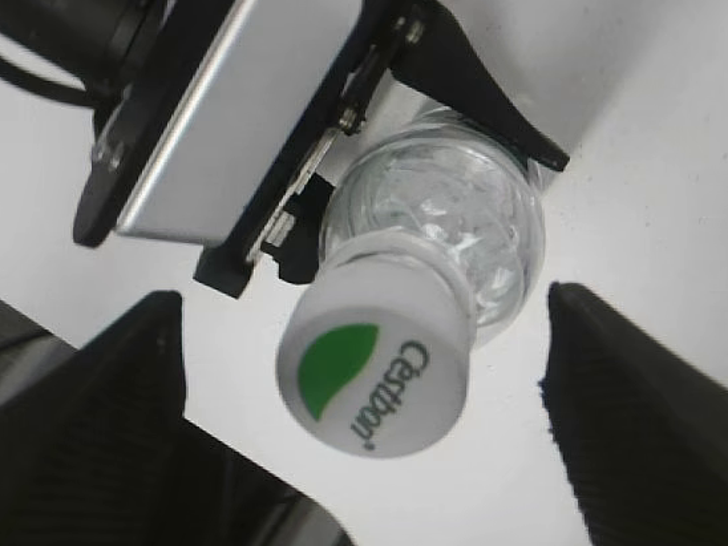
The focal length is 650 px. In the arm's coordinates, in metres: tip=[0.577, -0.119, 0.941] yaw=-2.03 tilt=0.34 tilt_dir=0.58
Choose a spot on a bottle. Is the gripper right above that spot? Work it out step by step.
Bottle: pixel (412, 214)
Where the gripper would land: (366, 339)
Offset right in the picture ≈ 0.001 m
Offset up in the picture ≈ 0.015 m
Picture right, in the arm's axes = (cos(yaw), sin(yaw)) = (cos(-2.03), sin(-2.03)) = (-0.443, -0.896)
Picture up, in the arm's axes = (-sin(yaw), cos(yaw)) = (0.896, -0.443)
Move = offset right × picture right + offset up × picture up = 0.001 × (-0.443, -0.896) + 0.015 × (0.896, -0.443) = (0.013, -0.008) m
New position = tip + move = (0.577, -0.119) + (0.013, -0.008) = (0.590, -0.127) m
Length of the move = √(0.013² + (-0.008)²) = 0.015 m
Lined up (within 0.02 m)? 0.015 < 0.02, so yes
